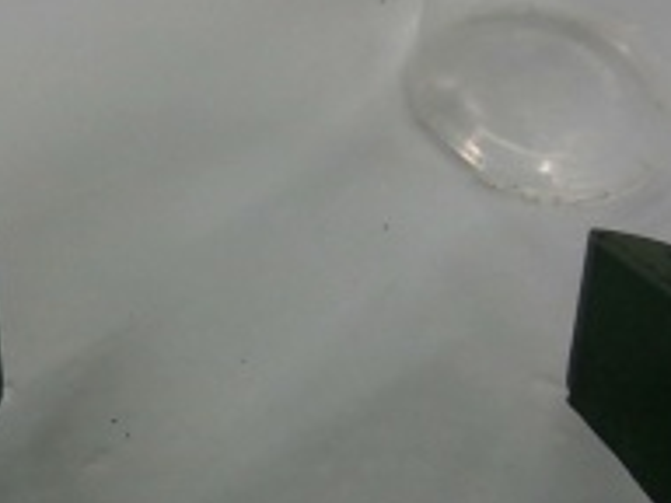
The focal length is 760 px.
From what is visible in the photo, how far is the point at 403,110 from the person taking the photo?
0.144m

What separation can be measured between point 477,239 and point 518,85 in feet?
0.118

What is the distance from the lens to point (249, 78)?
0.144 m

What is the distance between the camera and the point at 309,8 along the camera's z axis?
15.4 centimetres

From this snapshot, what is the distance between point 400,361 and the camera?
12.0 cm

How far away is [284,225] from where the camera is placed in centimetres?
12.9

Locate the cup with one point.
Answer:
[532, 103]

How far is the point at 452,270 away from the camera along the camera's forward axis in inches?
5.09

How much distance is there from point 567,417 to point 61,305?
7.9 centimetres

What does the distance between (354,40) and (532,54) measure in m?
0.035

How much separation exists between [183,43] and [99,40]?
0.055ft

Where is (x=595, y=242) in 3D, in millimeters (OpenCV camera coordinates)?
(30, -1, 94)

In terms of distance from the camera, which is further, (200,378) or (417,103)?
(417,103)

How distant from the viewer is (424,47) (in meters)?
0.152

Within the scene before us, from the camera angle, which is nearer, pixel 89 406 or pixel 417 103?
pixel 89 406

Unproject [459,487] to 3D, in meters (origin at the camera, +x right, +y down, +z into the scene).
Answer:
(0.017, 0.033, 0.113)

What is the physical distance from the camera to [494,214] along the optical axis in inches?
5.34
